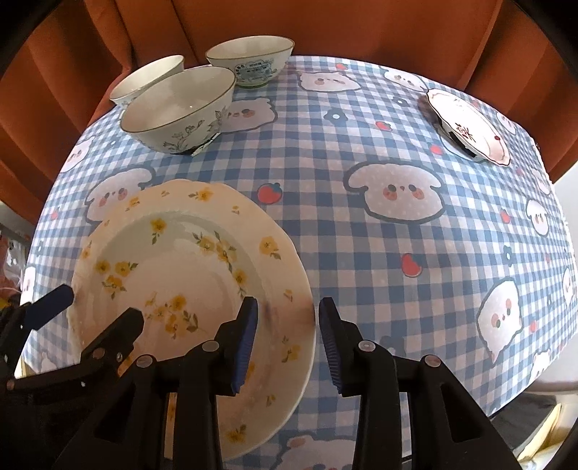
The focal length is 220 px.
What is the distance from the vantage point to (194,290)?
0.150 m

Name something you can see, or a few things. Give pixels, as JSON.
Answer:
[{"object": "white red-marked plate", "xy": [469, 124]}]

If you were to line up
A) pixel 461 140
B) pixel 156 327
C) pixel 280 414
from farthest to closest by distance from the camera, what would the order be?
pixel 461 140
pixel 156 327
pixel 280 414

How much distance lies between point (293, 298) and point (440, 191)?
0.209 metres

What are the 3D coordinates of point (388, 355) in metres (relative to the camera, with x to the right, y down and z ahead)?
(0.038, 0.040, 0.070)

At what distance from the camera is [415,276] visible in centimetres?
17.0

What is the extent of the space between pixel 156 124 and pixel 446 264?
13.39 inches

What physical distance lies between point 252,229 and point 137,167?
0.202m

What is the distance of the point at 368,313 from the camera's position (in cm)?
16.0

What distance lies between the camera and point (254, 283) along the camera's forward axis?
0.433 feet

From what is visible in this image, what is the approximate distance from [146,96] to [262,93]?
162mm

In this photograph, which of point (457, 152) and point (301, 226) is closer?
point (301, 226)

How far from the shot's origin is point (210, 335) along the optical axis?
14.0 cm

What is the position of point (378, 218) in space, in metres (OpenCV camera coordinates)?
(0.083, -0.027, 0.189)

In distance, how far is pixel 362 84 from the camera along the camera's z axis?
10.96 inches

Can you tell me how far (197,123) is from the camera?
15.6 centimetres

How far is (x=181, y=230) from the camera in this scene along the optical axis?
0.152m

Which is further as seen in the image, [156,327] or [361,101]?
[361,101]
